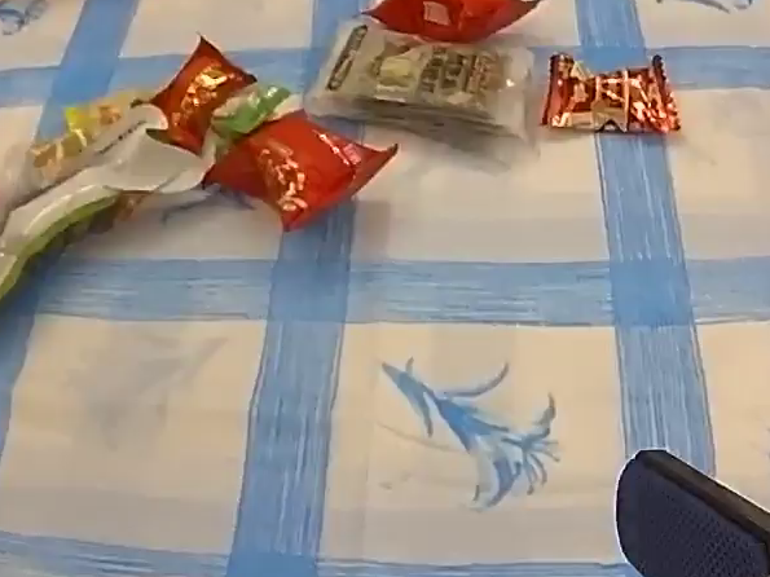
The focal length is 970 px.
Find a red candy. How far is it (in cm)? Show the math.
Pixel: (436, 10)
Edges: (370, 10), (526, 14)
Size in pixels = √((526 - 370)² + (14 - 10)²) = 156 px
Physical size ≈ 6.7 cm
Depth = focal length × physical size / size in pixels = 970 × 6.7 / 156 = 41.7 cm
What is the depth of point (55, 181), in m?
0.38
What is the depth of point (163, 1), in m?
0.47
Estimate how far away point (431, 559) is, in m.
0.28
